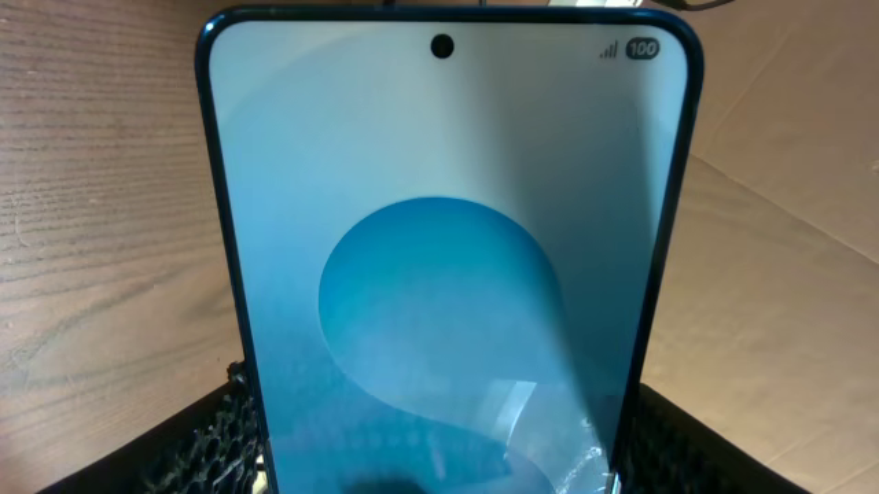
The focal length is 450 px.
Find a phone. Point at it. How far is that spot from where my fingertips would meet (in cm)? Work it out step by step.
Where the fingertips would meet: at (438, 405), depth ~ 9.5 cm
Phone: at (449, 143), depth ~ 6.7 cm
Ahead = object depth - fingertip depth = 6.7 - 9.5 = -2.8 cm
Right of the fingertips ~ 0.2 cm
Down from the fingertips ~ -4.9 cm
Straight-line distance = sqrt(ahead**2 + right**2 + down**2) = sqrt((-2.8)**2 + 0.2**2 + (-4.9)**2) = 5.6 cm
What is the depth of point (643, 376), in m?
0.86
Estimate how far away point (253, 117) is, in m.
0.07
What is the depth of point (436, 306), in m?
0.07
